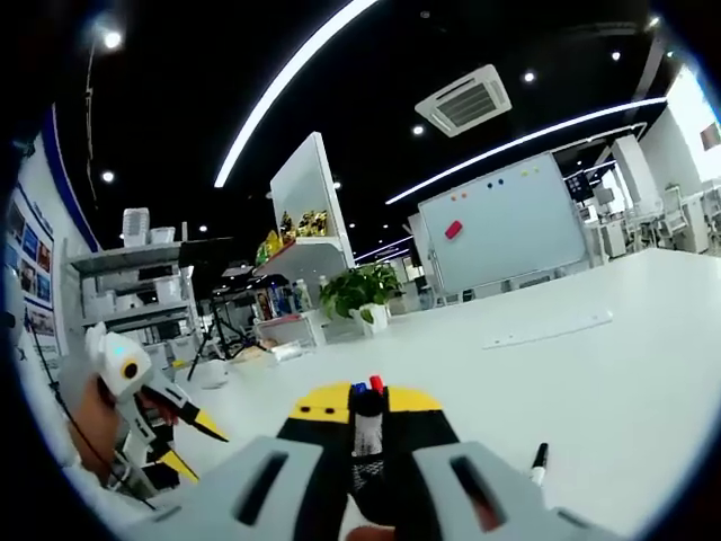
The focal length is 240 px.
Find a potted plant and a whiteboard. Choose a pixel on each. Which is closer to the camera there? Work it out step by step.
Potted plant: at (358, 293), depth ≈ 95.1 cm
Whiteboard: at (522, 228), depth ≈ 105.9 cm
Depths: 95.1 < 105.9
Closer: potted plant
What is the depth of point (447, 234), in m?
1.33
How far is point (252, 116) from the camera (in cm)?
156.1
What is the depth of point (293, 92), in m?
1.78
